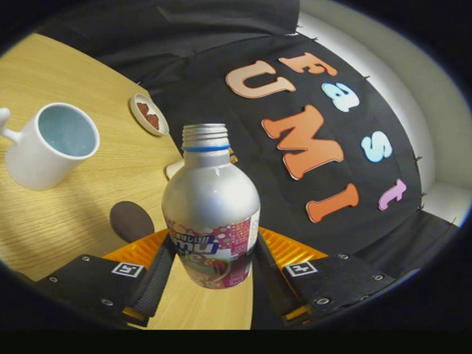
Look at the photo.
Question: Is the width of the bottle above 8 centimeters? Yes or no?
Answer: no

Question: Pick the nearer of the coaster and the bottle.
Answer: the bottle

